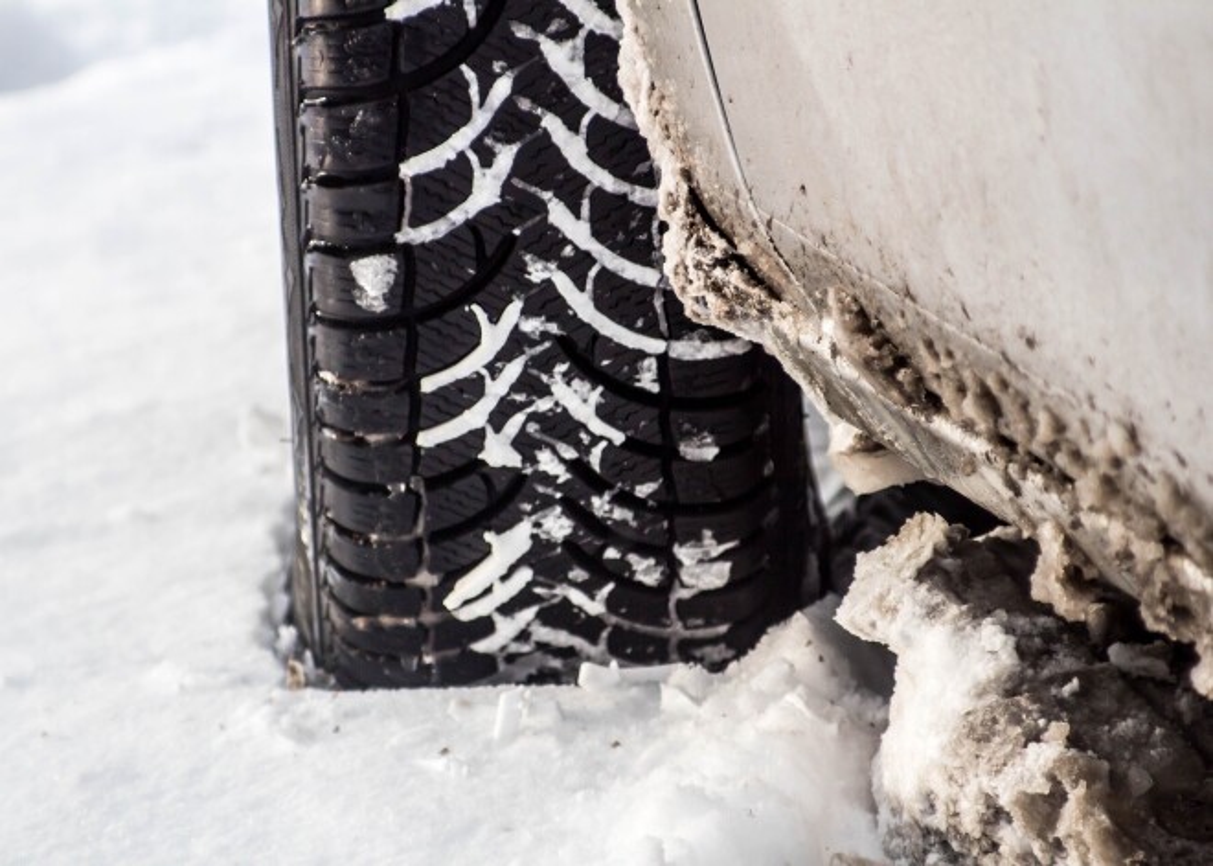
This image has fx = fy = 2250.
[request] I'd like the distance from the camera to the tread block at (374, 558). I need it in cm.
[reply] The camera is 83.6 cm from the tread block at (374, 558).
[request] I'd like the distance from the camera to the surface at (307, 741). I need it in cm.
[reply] The camera is 81.4 cm from the surface at (307, 741).
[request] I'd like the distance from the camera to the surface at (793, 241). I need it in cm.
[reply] The camera is 68.4 cm from the surface at (793, 241).
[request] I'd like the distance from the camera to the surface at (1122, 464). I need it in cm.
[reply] The camera is 59.6 cm from the surface at (1122, 464).
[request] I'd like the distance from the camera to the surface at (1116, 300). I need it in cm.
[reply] The camera is 57.6 cm from the surface at (1116, 300).
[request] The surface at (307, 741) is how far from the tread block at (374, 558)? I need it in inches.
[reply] I'd say 2.8 in.
